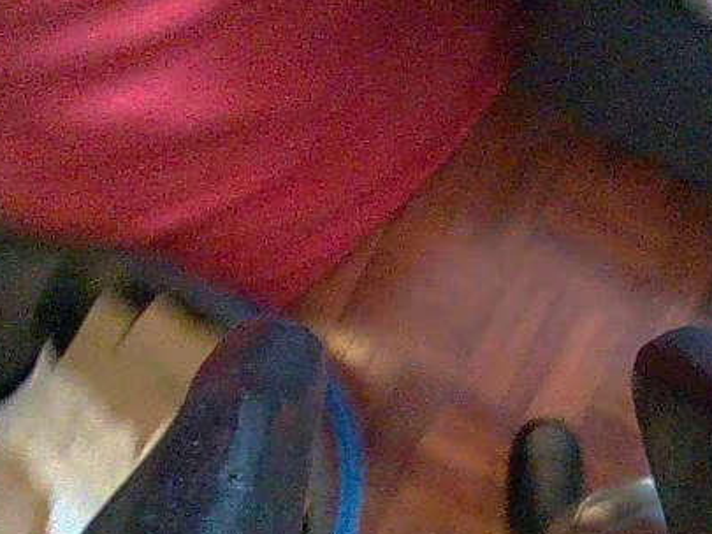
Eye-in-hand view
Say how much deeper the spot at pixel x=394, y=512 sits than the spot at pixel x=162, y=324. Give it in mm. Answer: about 157 mm
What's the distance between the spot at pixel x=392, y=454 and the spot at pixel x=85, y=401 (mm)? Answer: about 278 mm
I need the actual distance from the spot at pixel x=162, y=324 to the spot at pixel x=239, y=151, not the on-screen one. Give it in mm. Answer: about 162 mm
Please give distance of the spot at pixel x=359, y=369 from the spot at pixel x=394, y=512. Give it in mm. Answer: about 141 mm
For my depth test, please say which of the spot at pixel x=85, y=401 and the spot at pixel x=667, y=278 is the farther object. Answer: the spot at pixel x=667, y=278
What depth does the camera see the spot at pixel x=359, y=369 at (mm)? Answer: about 690 mm
